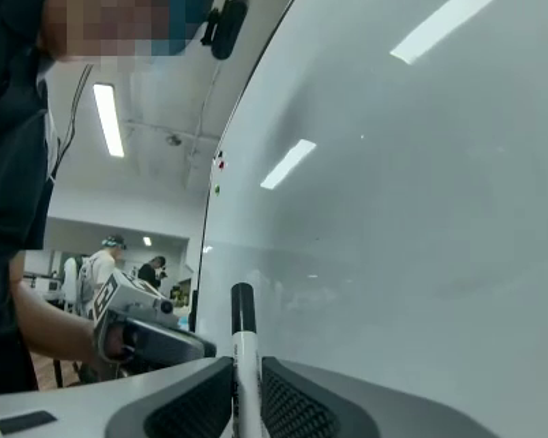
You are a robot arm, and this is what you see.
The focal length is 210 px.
nearer to lens (the spot at pixel <393, 366> / the spot at pixel <368, 131>)	the spot at pixel <393, 366>
the whiteboard marker at <248, 422> camera depth	3 inches
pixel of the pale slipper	no pale slipper visible
the spot at pixel <413, 130> z distance from camera	6 inches
